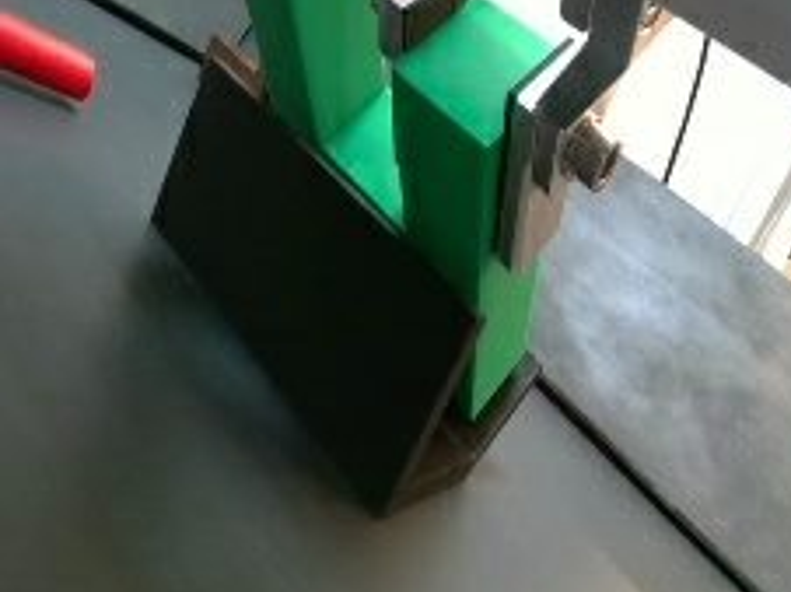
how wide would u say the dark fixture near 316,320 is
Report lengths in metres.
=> 0.052 metres.
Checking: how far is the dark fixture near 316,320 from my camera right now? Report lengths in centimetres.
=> 15.8 centimetres.
